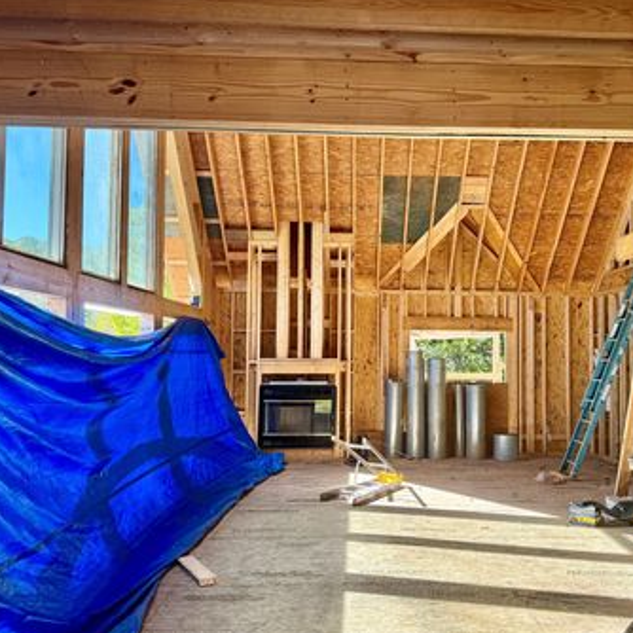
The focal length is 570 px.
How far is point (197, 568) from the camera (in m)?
3.98
